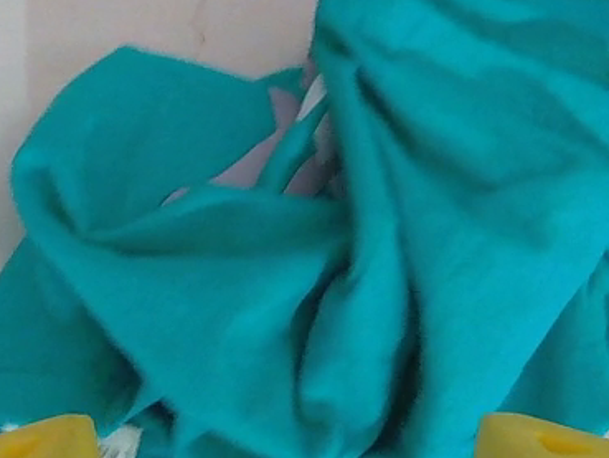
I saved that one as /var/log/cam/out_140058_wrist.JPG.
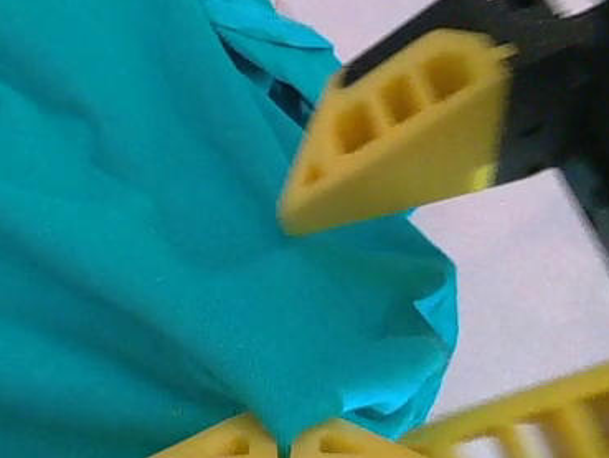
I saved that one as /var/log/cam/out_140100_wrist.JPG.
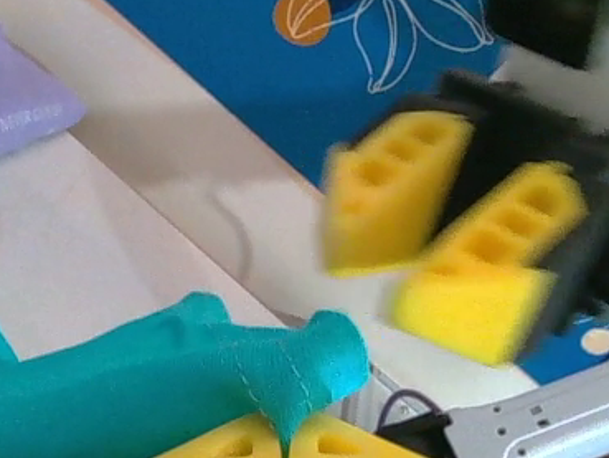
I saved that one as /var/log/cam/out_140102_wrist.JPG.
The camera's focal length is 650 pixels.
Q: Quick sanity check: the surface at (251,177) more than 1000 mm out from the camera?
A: No.
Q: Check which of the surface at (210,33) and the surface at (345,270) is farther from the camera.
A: surface at (210,33)
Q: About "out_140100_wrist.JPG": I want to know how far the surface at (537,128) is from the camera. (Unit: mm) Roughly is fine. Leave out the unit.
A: 156
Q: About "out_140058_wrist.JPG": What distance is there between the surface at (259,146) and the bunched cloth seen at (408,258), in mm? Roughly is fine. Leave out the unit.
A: 71
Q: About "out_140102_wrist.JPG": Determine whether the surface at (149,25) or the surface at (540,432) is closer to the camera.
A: surface at (540,432)
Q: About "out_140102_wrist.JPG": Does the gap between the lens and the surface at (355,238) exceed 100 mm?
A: Yes.
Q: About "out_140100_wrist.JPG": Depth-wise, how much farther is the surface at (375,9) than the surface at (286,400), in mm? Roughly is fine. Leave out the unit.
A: 335
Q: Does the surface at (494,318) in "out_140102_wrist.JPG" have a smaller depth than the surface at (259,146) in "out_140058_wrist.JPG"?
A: Yes.
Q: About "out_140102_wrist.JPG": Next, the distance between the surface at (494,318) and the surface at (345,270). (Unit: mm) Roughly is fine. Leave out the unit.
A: 43
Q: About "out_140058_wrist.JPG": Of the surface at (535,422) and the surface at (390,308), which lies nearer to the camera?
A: surface at (535,422)
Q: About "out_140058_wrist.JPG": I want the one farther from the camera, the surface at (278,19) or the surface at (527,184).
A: surface at (278,19)
